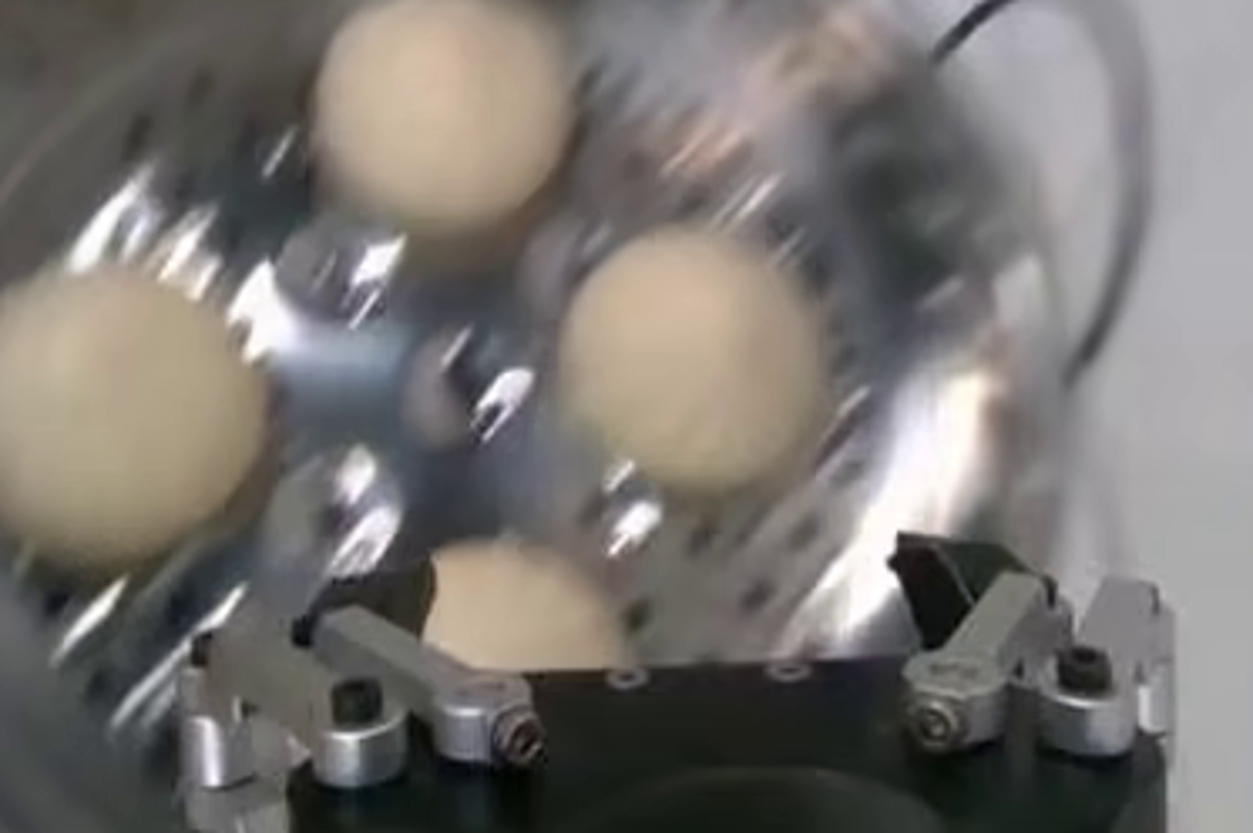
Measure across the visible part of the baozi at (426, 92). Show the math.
Physical span ~ 7.1 cm
Endpoints: (326, 51), (562, 149)
Span in pixels = sqrt((562 - 326)**2 + (149 - 51)**2) = 256 px
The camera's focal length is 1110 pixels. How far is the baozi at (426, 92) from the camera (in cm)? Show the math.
Distance from the camera = focal length * physical span / span in pixels = 1110 * 7.1 / 256 = 30.8 cm
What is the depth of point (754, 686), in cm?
16.1
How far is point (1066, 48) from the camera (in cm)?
59.3
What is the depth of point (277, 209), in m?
0.324
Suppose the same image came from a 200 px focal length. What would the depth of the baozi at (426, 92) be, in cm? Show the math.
Distance from the camera = focal length * physical span / span in pixels = 200 * 7.1 / 256 = 5.5 cm
